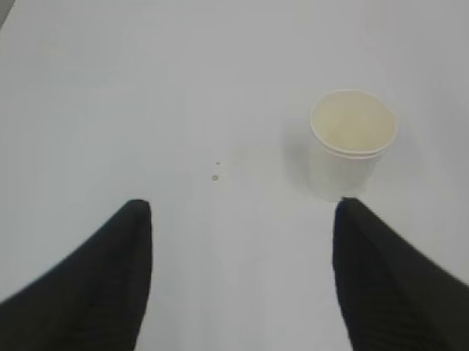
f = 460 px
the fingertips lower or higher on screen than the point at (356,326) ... higher
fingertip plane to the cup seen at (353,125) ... 30 cm
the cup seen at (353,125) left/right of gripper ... right
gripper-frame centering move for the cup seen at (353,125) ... 11 cm right and 9 cm down
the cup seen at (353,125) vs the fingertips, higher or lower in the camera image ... higher
